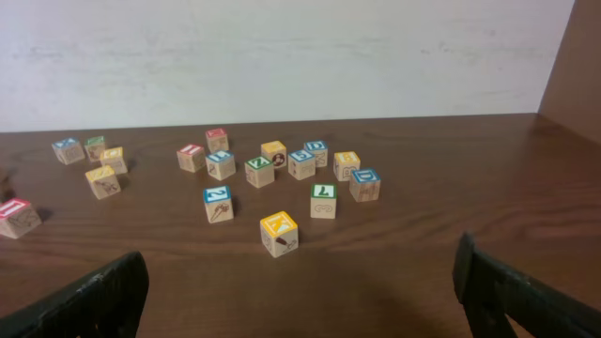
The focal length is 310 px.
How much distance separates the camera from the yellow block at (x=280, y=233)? 0.301 m
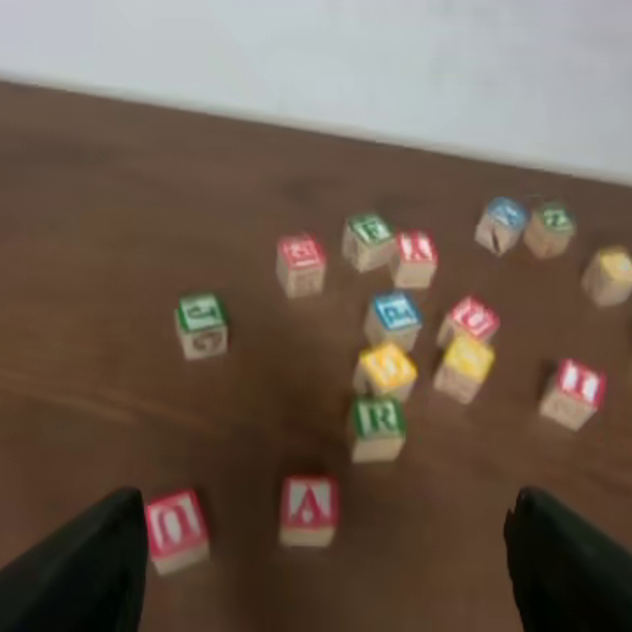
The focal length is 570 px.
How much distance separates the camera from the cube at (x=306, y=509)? 0.318 m
